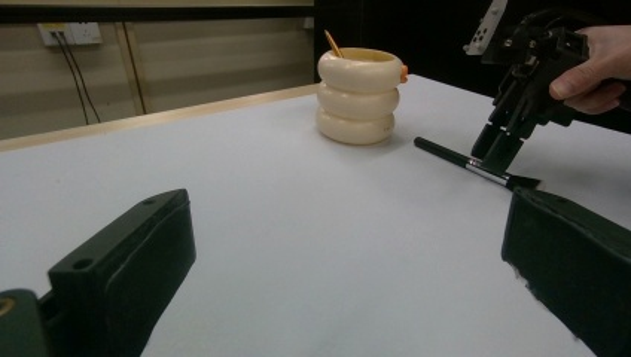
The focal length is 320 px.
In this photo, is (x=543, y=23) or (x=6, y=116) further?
(x=6, y=116)

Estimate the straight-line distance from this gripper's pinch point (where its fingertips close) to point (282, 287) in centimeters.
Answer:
12.2

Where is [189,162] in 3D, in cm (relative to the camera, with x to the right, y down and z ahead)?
(-13.4, -1.7, 34.3)

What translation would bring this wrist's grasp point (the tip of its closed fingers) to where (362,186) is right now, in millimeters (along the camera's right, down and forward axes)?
(37, 0, 207)

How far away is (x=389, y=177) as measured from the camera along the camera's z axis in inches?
13.31

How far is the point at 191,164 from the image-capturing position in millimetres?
341

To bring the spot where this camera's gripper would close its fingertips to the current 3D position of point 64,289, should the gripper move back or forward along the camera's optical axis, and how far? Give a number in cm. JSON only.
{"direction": "back", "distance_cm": 6.1}

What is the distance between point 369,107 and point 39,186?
0.334m

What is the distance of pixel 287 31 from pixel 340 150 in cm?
156.8

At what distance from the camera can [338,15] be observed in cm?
148.5

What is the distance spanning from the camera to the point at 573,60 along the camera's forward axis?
270mm

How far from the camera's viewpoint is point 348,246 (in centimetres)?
24.8

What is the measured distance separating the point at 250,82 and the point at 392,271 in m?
1.641

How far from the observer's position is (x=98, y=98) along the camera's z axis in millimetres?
1291

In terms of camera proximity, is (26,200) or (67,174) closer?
(26,200)

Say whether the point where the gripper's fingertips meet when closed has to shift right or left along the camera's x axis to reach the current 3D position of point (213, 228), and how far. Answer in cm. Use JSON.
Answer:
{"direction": "left", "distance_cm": 9.1}

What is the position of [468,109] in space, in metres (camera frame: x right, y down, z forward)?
(0.253, -0.116, 0.535)

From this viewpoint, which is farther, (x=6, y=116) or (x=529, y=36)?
(x=6, y=116)

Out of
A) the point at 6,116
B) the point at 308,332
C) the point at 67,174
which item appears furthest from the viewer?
the point at 6,116

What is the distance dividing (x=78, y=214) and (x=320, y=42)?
4.911ft

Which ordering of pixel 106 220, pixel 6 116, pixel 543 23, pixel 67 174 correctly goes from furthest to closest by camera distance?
pixel 6 116 → pixel 67 174 → pixel 543 23 → pixel 106 220

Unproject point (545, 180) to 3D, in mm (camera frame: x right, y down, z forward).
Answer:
(250, 2, 349)

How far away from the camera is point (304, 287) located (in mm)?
213

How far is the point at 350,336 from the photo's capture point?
18.5 cm

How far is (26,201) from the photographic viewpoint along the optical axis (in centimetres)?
27.3

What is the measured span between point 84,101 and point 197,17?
60.3cm

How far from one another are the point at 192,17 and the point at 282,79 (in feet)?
2.674
